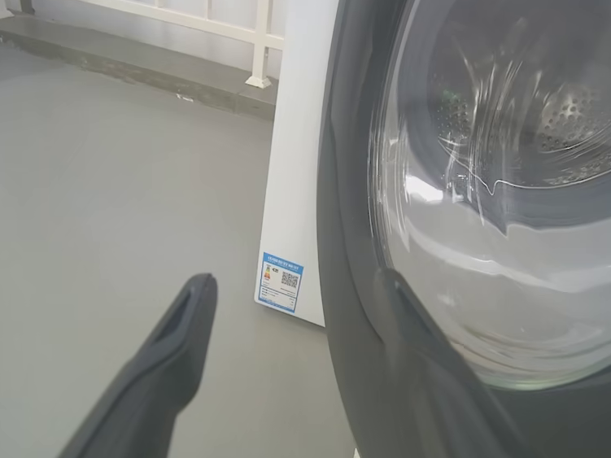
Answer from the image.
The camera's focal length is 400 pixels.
closer to camera (the blue sticker near (281, 281) vs the spot at pixel (26, 22)) = blue sticker near (281, 281)
the spot at pixel (45, 93)/the spot at pixel (216, 45) closer to camera = spot at pixel (45, 93)
the spot at pixel (115, 246) camera depth (meters) = 0.73
depth at the spot at pixel (98, 255) (meters) = 0.71
the spot at pixel (28, 37) camera range (meters) = 1.31
